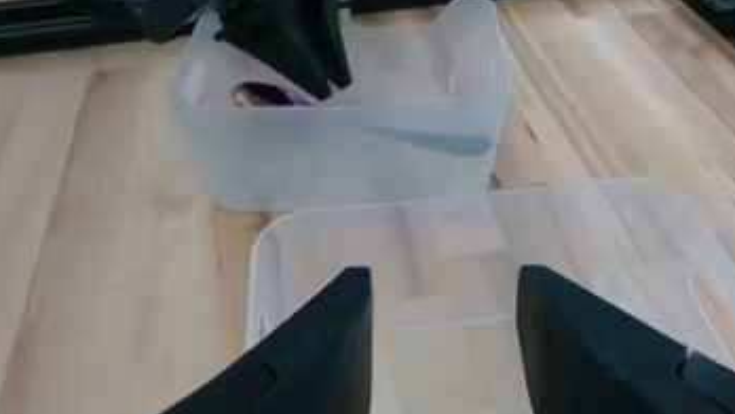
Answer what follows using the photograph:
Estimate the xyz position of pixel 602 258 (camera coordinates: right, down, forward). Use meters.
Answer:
(0.138, 0.030, 0.398)

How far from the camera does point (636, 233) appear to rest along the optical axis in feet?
1.350

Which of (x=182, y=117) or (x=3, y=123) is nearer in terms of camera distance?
(x=182, y=117)

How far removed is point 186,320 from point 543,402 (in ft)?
1.020

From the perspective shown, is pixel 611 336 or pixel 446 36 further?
pixel 446 36

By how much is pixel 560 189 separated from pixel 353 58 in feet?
0.715

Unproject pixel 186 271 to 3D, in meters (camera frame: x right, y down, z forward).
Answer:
(-0.105, 0.037, 0.405)

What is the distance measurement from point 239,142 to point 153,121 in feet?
0.485

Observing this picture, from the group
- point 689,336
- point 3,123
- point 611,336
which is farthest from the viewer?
point 3,123

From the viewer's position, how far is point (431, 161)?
1.367 feet

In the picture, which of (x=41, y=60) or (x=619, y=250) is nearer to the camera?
(x=619, y=250)

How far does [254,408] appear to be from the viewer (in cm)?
6.3

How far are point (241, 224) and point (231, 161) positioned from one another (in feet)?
0.141

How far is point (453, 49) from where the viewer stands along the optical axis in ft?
1.840

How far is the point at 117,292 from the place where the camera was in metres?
0.395

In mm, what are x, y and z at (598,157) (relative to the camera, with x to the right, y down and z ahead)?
(161, -35, 468)

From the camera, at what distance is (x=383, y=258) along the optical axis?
40.5 centimetres

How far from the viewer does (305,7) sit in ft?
1.397

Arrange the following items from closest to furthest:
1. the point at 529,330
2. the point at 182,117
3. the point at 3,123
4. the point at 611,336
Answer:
the point at 611,336, the point at 529,330, the point at 182,117, the point at 3,123

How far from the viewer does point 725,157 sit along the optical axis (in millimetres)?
462

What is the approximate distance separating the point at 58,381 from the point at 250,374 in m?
0.326

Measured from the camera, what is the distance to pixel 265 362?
7.3 cm
